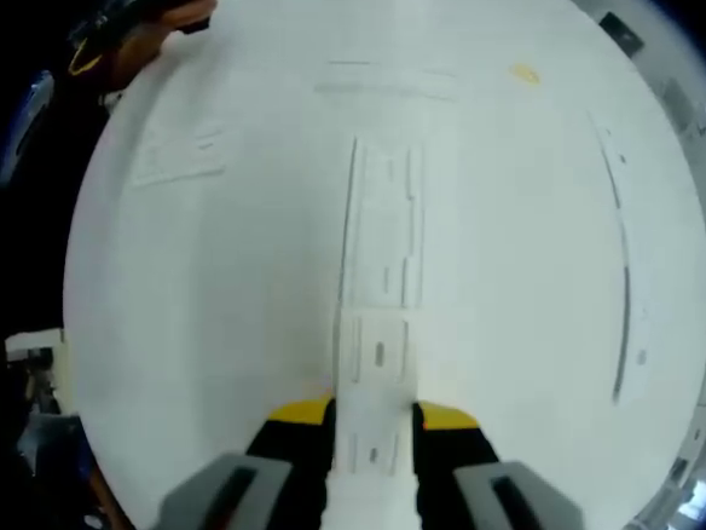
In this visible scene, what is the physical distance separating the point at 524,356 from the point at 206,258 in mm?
194

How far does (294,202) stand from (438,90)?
12.5cm

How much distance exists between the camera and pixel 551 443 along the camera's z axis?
0.343 feet

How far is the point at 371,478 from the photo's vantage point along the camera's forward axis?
0.10 metres

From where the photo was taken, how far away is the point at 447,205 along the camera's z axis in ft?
0.42

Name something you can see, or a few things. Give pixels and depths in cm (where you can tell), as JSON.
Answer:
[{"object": "small yellow ring", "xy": [526, 74]}, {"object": "long white socket holder", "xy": [382, 234], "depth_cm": 12.7}, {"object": "white tabletop", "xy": [215, 276], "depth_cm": 13.1}]

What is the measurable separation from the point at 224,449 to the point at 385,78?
272 mm

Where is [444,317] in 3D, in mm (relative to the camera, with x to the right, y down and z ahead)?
(46, 26, 121)

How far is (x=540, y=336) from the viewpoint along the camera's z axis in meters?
0.12

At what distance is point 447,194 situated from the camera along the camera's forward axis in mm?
129

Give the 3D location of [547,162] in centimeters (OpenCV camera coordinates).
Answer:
(13.2, -7.4, 12.8)

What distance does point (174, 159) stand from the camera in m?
0.15

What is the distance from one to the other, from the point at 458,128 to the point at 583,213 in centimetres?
10.8

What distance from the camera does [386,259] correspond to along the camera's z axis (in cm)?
12.6

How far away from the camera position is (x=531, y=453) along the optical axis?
0.10 metres
